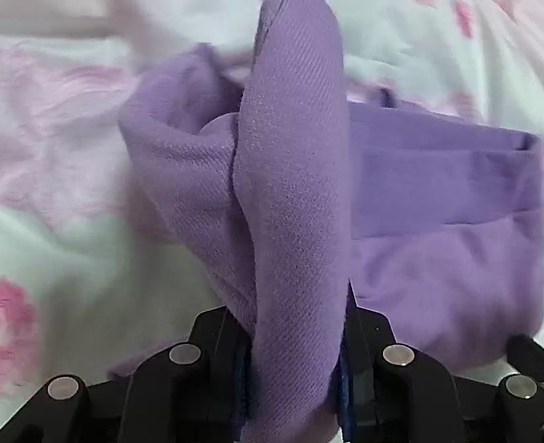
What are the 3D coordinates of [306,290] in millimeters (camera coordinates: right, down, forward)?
(6, 13, 75)

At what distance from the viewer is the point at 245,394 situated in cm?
8.1

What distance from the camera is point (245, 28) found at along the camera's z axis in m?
0.209

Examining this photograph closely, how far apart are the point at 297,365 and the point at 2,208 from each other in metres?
0.206

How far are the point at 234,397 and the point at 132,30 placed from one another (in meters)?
0.208

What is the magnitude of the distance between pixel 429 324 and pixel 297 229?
0.503ft

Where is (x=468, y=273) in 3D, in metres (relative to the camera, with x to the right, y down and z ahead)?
(0.105, 0.030, 0.200)

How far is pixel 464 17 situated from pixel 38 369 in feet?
1.166

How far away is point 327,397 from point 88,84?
22.1 centimetres

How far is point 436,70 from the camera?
0.794ft

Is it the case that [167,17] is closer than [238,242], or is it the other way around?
[238,242]

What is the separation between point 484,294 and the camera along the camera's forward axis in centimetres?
19.9

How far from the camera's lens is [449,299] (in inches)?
7.77

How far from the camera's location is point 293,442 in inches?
3.31

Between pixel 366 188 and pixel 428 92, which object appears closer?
pixel 366 188

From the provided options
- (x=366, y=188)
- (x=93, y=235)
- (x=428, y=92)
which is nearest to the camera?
(x=366, y=188)

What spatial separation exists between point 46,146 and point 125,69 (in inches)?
2.67

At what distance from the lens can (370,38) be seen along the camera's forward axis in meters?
0.226

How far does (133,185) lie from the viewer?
0.219 meters

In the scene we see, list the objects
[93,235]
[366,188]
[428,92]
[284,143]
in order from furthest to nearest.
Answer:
1. [428,92]
2. [93,235]
3. [366,188]
4. [284,143]

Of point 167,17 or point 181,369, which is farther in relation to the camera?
point 167,17

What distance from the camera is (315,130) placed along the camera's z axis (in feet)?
0.241

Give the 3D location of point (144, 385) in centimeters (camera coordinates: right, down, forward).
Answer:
(-2.4, 3.2, 7.1)
